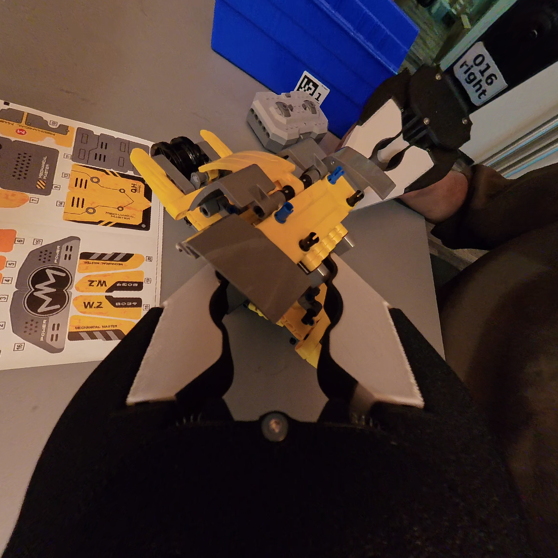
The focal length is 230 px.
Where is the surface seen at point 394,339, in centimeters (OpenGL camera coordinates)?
(3.9, -2.0, -7.9)

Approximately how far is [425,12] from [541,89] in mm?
3020

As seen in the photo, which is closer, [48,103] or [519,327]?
[48,103]

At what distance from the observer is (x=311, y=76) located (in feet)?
0.975

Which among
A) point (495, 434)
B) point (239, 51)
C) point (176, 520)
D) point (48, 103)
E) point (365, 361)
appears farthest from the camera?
point (239, 51)

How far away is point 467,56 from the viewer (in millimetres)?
182

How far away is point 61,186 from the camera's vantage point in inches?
6.86

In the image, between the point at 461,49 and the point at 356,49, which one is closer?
the point at 356,49

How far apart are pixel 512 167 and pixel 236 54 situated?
3202 millimetres

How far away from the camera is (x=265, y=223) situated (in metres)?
0.102

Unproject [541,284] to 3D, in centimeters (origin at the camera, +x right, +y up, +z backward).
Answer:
(30.2, -0.6, -26.9)

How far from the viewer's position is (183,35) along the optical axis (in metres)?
0.279

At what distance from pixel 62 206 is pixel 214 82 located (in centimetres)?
22.6

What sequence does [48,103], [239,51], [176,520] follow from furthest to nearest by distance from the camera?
[239,51]
[48,103]
[176,520]

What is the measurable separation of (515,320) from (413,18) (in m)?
5.293

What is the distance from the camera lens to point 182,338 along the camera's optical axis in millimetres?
78

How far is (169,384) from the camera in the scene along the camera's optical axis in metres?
0.064

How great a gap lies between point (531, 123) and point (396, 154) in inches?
131.21

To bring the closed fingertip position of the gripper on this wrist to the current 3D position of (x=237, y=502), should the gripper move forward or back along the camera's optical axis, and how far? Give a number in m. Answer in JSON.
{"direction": "back", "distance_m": 0.111}

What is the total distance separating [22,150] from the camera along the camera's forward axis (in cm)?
17.0

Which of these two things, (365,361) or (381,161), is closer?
(365,361)

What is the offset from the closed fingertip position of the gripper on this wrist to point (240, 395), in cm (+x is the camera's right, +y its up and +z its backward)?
(-3.1, -10.7, -3.5)

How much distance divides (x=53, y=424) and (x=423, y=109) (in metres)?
0.340

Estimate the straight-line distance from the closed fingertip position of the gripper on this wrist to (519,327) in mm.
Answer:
307

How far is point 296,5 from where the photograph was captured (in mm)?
240

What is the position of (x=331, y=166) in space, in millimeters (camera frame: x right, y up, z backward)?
(32, 68, -142)

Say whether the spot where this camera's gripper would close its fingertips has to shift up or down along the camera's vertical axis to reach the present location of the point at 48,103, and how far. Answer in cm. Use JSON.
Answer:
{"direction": "up", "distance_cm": 12.6}
